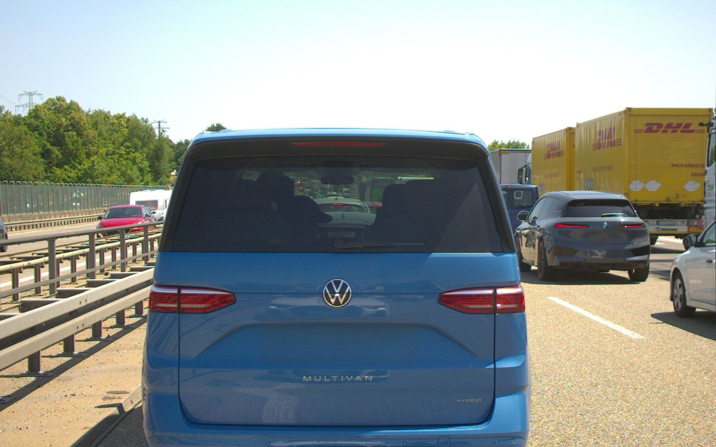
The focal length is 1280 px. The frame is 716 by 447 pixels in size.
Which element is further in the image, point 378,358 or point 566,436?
point 566,436

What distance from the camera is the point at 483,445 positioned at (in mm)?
5632

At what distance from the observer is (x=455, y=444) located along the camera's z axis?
18.6ft

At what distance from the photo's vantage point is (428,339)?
5.66 metres

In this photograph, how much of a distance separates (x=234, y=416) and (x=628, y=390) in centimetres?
542

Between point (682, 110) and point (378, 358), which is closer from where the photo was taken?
point (378, 358)

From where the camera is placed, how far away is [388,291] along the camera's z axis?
562 cm

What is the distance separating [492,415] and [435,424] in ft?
0.83

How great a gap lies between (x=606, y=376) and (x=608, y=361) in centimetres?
100

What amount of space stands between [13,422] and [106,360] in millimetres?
3110

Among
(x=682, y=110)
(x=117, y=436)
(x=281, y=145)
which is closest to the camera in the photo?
(x=281, y=145)

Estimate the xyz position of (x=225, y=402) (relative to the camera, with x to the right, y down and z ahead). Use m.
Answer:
(-0.57, 0.80, 5.62)

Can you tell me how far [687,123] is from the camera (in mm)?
35579

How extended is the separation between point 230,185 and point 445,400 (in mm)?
1347

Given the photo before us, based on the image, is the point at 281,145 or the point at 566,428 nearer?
the point at 281,145

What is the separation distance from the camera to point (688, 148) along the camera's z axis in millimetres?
35578

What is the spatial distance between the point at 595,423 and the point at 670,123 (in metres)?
27.9

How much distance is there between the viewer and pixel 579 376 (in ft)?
36.7

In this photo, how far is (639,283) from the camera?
23.4 m

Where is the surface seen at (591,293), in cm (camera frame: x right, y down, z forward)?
(384, 121, 2079)

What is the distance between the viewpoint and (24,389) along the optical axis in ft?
31.6

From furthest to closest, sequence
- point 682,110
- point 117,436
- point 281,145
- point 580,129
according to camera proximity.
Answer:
point 580,129
point 682,110
point 117,436
point 281,145

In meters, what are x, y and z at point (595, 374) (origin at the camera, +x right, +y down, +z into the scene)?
(2.13, 1.37, 11.31)
